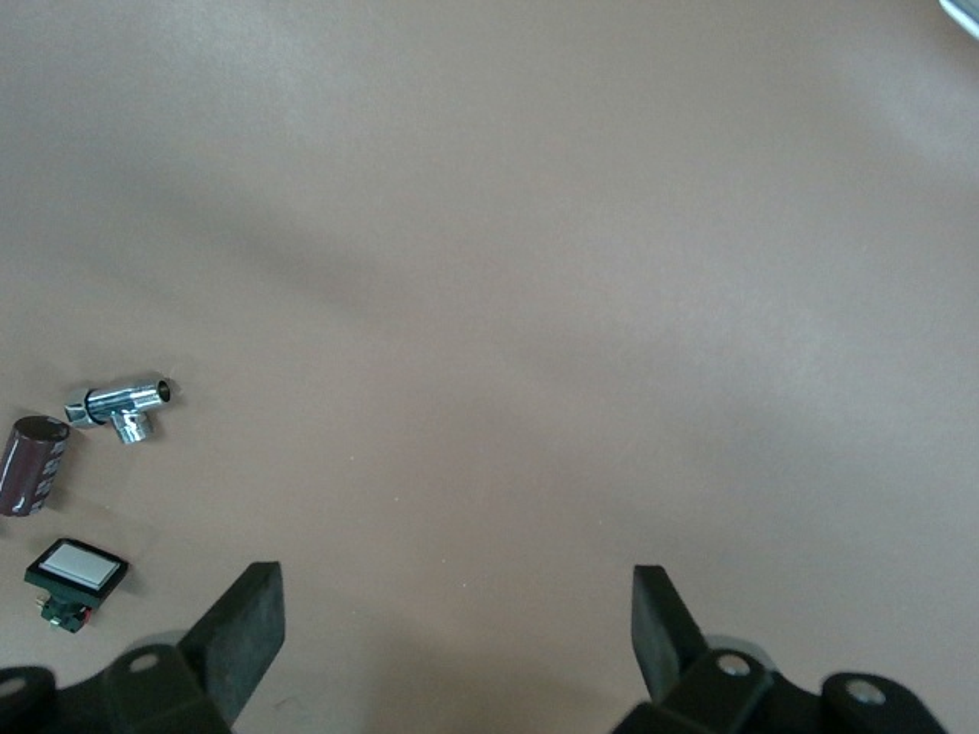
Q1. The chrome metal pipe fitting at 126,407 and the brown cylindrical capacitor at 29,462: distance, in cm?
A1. The distance of the chrome metal pipe fitting at 126,407 from the brown cylindrical capacitor at 29,462 is about 7.2 centimetres.

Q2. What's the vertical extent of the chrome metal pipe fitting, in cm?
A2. The chrome metal pipe fitting stands 2.1 centimetres high.

